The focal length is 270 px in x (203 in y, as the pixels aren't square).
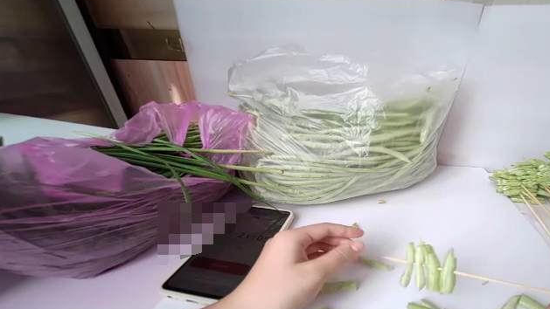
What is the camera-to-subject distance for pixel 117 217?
0.275 m

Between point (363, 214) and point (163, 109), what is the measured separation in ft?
1.154

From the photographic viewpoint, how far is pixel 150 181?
26.6cm

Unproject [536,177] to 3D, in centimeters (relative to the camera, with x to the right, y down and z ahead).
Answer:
(38.0, 4.4, 32.5)

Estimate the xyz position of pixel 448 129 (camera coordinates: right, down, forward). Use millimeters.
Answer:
(326, -65, 459)

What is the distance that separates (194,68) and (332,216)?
1.531ft

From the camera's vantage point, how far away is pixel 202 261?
0.979 feet

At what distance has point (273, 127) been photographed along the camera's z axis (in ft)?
1.235

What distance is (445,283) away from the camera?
0.574ft

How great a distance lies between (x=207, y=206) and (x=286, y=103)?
0.217 metres

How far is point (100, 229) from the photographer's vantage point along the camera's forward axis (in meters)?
0.277

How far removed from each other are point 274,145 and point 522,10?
456 millimetres

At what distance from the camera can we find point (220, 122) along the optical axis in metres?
0.368

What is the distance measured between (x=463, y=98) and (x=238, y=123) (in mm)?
377

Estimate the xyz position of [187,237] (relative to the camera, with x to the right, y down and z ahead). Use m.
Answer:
(-0.100, 0.135, 0.349)

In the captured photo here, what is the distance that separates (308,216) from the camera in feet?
1.223

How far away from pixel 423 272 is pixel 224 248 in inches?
8.34

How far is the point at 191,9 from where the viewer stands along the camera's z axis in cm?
50.4
